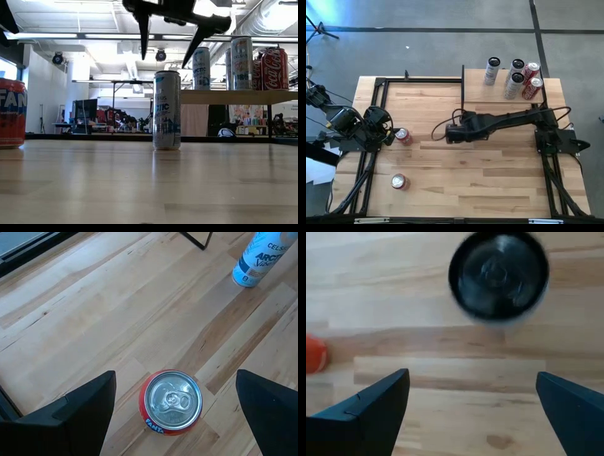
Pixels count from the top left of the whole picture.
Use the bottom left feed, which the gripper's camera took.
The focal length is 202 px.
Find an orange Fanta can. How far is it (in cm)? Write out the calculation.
Position in the image: (169, 401)
Endpoints: (171, 369), (171, 435)
Span in pixels = 435 − 369 = 66 px
Real span ≈ 6.0 cm
Distance = focal length × real span ÷ span in pixels = 202 × 6.0 ÷ 66 = 18.4 cm
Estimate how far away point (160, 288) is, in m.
0.375
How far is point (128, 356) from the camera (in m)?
0.325
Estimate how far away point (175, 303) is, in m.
0.367
